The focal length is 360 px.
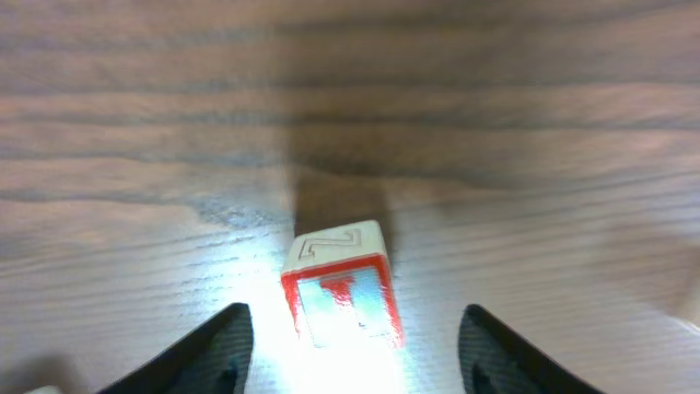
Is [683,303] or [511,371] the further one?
[683,303]

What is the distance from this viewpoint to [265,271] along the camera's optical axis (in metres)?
0.129

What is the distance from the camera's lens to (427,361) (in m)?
0.138

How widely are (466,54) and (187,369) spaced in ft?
0.369

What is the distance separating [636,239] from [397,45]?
11.0 centimetres

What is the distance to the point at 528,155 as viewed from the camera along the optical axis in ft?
0.395

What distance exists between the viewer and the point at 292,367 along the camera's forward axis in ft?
0.454

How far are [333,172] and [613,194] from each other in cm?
9.9

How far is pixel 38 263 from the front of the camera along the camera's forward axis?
128 mm

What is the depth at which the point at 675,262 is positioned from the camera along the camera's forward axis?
5.10 inches

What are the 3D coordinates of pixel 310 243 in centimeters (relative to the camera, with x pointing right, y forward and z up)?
(-1.4, 11.4, -1.5)

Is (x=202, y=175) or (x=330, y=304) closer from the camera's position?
(x=330, y=304)

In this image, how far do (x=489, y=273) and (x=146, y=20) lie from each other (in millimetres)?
143

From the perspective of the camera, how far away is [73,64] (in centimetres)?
11.3

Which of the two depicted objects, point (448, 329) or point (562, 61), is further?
point (448, 329)

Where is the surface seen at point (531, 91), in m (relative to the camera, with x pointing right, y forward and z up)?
(0.058, 0.116, 0.035)

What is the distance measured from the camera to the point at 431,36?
0.112m

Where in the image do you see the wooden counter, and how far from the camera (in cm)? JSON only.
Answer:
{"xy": [492, 132], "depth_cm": 11.9}
